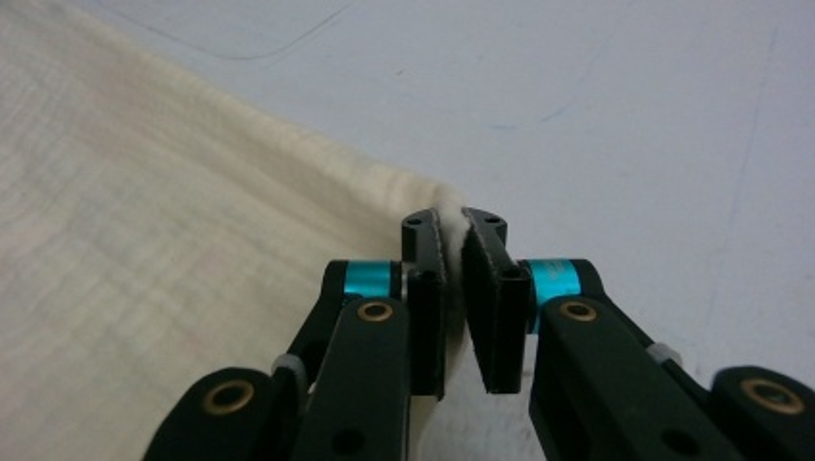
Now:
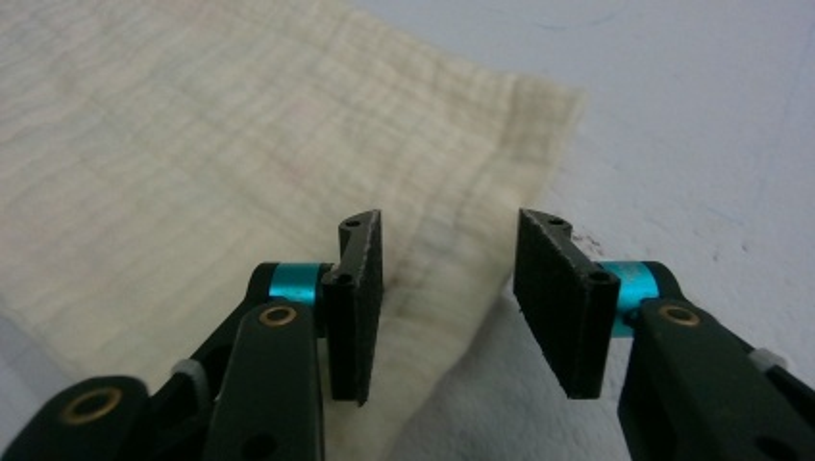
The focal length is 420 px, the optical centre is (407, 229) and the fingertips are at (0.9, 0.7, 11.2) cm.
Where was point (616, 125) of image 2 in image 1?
[564, 235]
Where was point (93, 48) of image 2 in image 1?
[14, 197]
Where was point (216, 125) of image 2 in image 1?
[121, 287]
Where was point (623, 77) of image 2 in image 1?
[572, 179]
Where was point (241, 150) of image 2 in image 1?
[143, 318]
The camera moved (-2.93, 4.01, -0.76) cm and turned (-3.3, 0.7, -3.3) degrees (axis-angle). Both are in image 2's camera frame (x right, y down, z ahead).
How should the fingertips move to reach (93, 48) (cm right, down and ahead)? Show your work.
Match in image 1: (14, 197)
Lens distortion: small
Corrected for the turn = (14, 197) rotated by (3.3, -0.7, 3.3) degrees = (4, 149)
Parallax in y = 149 - 48 = 101 px
Pixels from centre = 149 - 229 = -80 px
Depth = (focal length · move down - pixels from centre · move ahead) / parallax = (420 · 4.01 - (-80) · (-0.76)) / 101 = (1684.2 - 60.8) / 101 = 1623.4 / 101 = 16.1 cm
Right of the camera ≈ -12.2 cm
Down from the camera ≈ -7.0 cm
From the fingertips = (right, down, depth) - fingertips = (-12.2, -7.0, 16.1) - (0.9, 0.7, 11.2) = (-13.1, -7.7, 4.9) cm
Between the fingers? no
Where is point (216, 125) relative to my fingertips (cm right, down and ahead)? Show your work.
Match in image 1: (121, 287)
Lens distortion: small
Corrected for the turn = (121, 287) rotated by (3.3, -0.7, 3.3) degrees = (113, 246)
Parallax in y = 246 - 125 = 121 px
Pixels from centre = 246 - 229 = 17 px
Depth = (focal length · move down - pixels from centre · move ahead) / parallax = (420 · 4.01 - 17 · (-0.76)) / 121 = (1684.2 - (-12.92)) / 121 = 1697.12 / 121 = 14.0 cm
Right of the camera = (x - centre x) · depth / focal length = (216 - 407) · 14.0 / 420 = -6.4 cm
Down from the camera = (y - centre y) · depth / focal length = (125 - 229) · 14.0 / 420 = -3.5 cm
From the fingertips = (right, down, depth) - fingertips = (-6.4, -3.5, 14.0) - (0.9, 0.7, 11.2) = (-7.3, -4.2, 2.8) cm
Between the fingers? no
